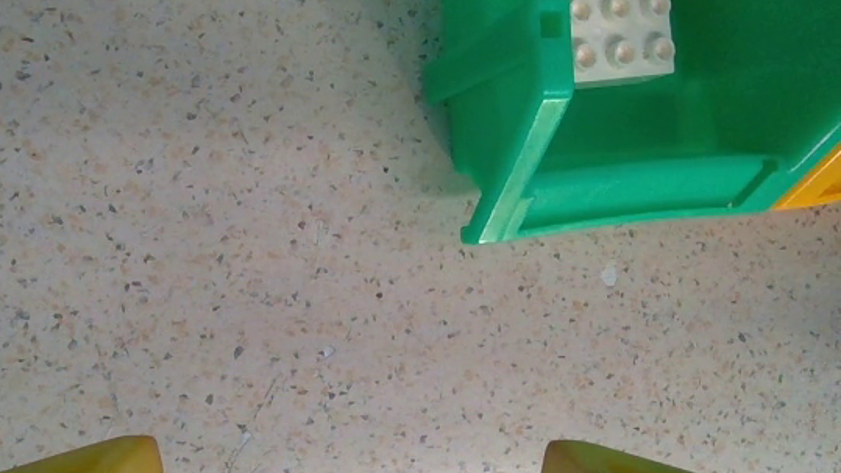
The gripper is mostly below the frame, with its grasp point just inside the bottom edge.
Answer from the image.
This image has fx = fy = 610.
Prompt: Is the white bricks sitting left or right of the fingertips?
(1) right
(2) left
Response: 1

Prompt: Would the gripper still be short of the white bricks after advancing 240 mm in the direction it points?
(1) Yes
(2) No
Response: 2

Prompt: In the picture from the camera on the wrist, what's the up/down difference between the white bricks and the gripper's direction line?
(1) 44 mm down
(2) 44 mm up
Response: 2

